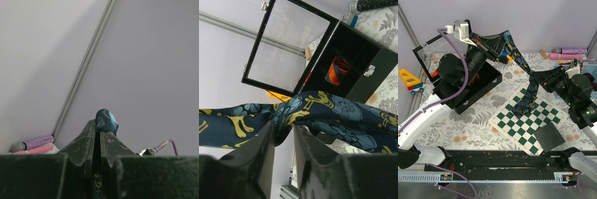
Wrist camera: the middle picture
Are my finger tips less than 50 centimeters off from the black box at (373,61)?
yes
